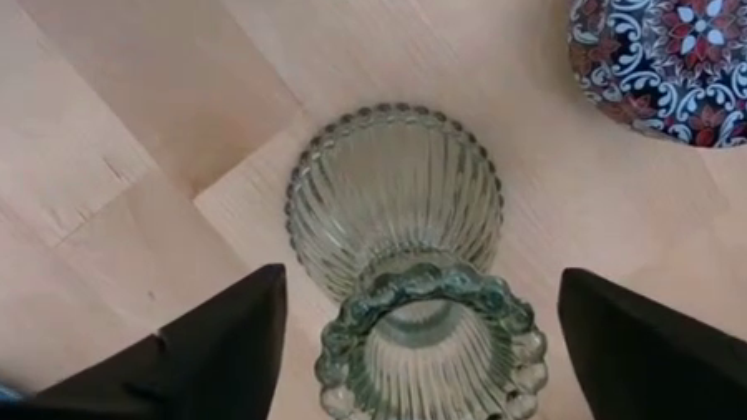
| side shift to align with the patterned holder near column 719, row 10 (cm) | 6.7 right |
| the patterned holder near column 719, row 10 forward offset from the fingertips along the approach axis (cm) | 3.3 |
| Camera frame vertical offset sign from the gripper axis for the patterned holder near column 719, row 10 | up |
